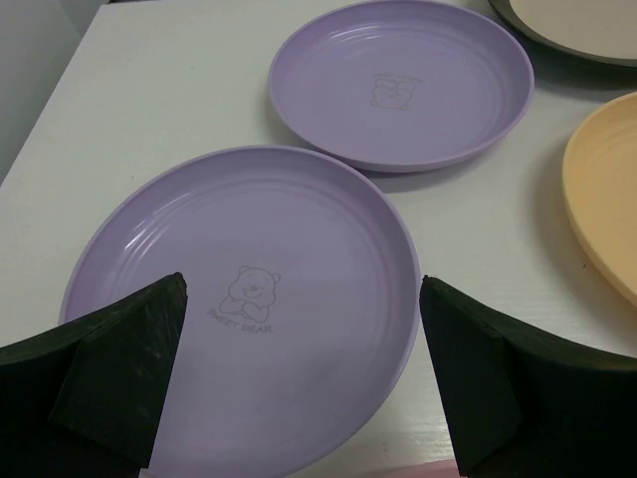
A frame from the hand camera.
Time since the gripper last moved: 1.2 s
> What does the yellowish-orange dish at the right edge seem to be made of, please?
It seems to be made of plastic.
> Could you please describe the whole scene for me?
Several round plates in different colours are laid out on a pale, flat surface. Two dark gripper fingers reach in from the lower left and lower right, on either side of the nearest plate. Other plates are only partly in view along the edges of the photo.
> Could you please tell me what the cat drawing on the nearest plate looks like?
The drawing on the nearest plate is actually of a bear, not a cat.
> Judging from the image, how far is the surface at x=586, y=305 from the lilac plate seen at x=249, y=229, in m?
0.207 m.
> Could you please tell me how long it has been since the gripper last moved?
1.2 s
